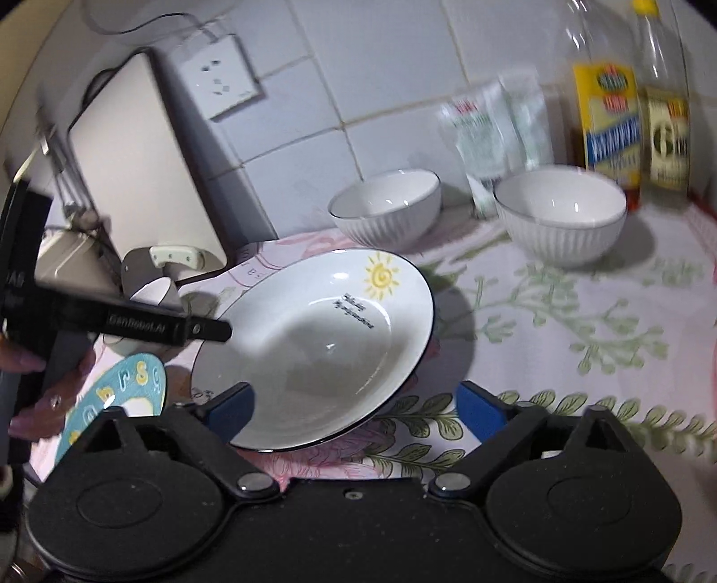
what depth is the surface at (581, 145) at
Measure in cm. 25.4 cm
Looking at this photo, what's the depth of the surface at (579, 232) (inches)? 7.4 in
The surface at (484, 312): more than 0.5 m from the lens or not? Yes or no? no
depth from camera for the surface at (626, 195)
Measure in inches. 9.8 in
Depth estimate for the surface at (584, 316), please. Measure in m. 0.199 m
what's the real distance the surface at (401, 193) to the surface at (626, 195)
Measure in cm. 26.2 cm
